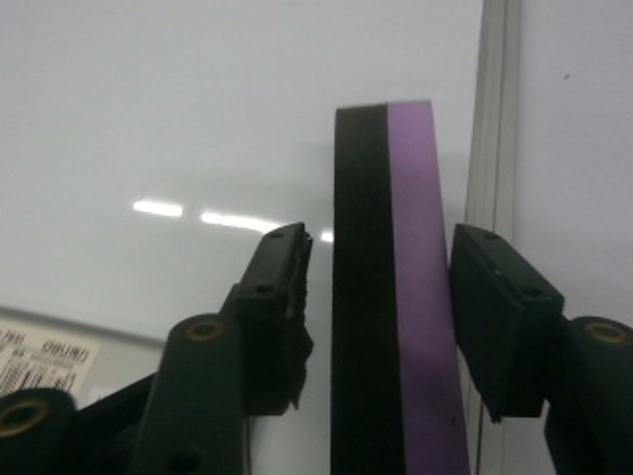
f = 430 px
Give the depth of the eraser at (x=396, y=297) relative to the camera. Use centimeters. Leave out the unit. 10.0
Give the depth of the surface at (x=131, y=379) relative to the camera. Use centimeters. Leave out the unit. 14.7
Give the depth of the whiteboard at (x=117, y=119) relative to the camera. Use centimeters. Leave out the unit. 20.3
Give the depth of the surface at (x=173, y=177) relative to the camera. Use centimeters. Leave out the unit. 18.7
Give the depth of the surface at (x=103, y=313) relative to the camera. Use centimeters. Leave out the unit. 16.7
Give the depth of the surface at (x=366, y=335) relative to the camera. Use centimeters. Leave out the unit. 10.2
Of the two, the surface at (x=495, y=369) and the surface at (x=537, y=54), which is closest to the camera? surface at (x=495, y=369)
From the camera, how far is the surface at (x=542, y=151)? Use centimeters. Leave out the unit. 17.6
